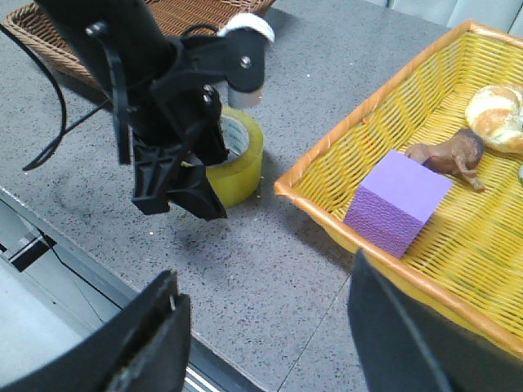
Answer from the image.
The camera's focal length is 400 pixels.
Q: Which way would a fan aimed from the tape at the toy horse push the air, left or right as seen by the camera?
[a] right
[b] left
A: a
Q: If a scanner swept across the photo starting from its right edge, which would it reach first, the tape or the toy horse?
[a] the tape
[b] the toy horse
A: b
